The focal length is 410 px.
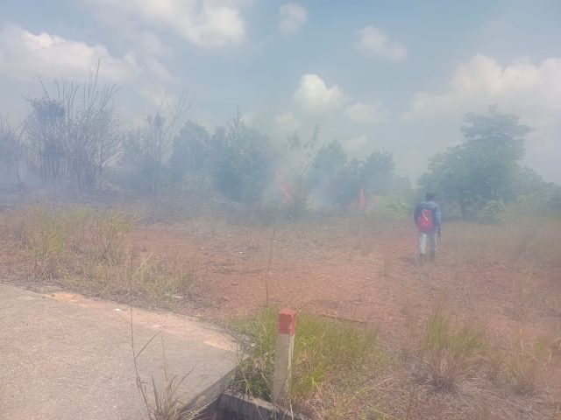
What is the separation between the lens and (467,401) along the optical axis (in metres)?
3.19

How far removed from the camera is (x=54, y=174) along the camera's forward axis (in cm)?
1580

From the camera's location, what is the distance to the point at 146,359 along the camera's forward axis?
320 cm

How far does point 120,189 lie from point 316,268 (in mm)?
12437

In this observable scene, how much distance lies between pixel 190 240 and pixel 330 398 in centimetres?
749

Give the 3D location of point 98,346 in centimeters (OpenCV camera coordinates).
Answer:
(-148, 111, 332)

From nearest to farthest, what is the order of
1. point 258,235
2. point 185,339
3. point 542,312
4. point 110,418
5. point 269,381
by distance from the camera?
1. point 110,418
2. point 269,381
3. point 185,339
4. point 542,312
5. point 258,235

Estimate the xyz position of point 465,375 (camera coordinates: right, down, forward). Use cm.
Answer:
(158, 142, 350)

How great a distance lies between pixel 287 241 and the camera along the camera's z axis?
1052cm

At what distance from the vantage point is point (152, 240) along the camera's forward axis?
934cm

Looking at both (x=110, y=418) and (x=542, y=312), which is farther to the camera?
(x=542, y=312)

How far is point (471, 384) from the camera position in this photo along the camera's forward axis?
3.45 metres

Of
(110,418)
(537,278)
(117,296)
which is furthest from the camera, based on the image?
(537,278)

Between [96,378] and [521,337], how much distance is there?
3633mm

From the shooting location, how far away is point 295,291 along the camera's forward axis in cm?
608

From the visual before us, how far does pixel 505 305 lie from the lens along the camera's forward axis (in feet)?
20.3

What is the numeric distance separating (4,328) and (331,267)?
5.73m

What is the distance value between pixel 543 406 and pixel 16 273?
5.81 meters

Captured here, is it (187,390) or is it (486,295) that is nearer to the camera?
(187,390)

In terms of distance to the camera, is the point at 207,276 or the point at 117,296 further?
the point at 207,276

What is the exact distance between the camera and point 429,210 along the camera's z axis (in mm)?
9117

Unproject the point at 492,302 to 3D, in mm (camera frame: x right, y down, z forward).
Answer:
(3272, 1429, 6316)

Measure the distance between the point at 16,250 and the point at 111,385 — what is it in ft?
14.6
